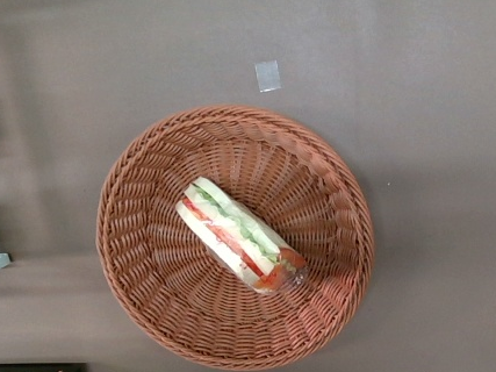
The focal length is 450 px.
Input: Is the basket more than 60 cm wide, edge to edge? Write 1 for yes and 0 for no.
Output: 0
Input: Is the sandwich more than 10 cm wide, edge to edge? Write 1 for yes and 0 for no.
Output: 0
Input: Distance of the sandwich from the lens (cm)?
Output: 42.9 cm
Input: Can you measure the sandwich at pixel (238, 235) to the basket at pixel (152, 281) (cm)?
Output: 16.5 cm
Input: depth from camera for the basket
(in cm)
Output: 53.0 cm
